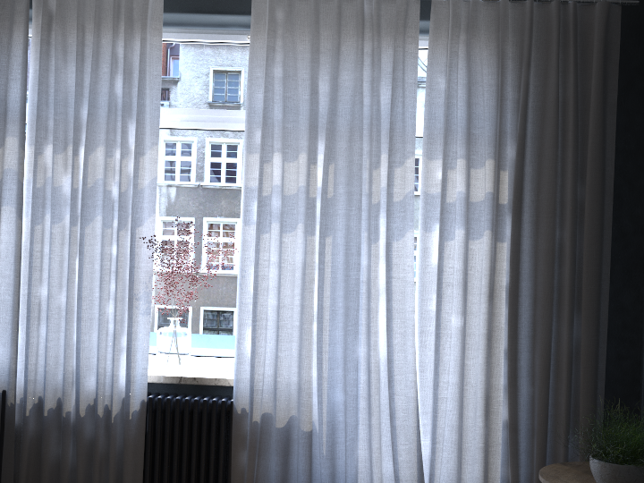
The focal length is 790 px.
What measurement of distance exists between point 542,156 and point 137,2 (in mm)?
2161

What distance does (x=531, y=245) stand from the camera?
386cm

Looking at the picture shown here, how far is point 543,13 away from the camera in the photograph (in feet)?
12.8

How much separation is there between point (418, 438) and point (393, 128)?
1522 millimetres

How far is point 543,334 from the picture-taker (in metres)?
3.79

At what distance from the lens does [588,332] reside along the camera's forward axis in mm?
3778

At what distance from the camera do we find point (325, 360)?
12.7 feet

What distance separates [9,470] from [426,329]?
219 cm

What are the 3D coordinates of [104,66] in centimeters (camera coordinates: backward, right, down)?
(-405, -109, -88)

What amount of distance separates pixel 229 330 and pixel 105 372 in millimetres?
697

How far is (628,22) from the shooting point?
403cm

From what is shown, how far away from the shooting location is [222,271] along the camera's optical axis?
436cm

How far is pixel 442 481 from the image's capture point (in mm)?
3850

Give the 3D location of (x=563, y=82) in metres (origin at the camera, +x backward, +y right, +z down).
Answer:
(-3.87, 1.19, -0.78)

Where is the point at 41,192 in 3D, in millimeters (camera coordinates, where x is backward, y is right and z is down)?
(-4014, -1389, -241)

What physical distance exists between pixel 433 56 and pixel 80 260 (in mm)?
2014

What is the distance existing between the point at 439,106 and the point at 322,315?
3.87 feet

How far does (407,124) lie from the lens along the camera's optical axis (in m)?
3.92
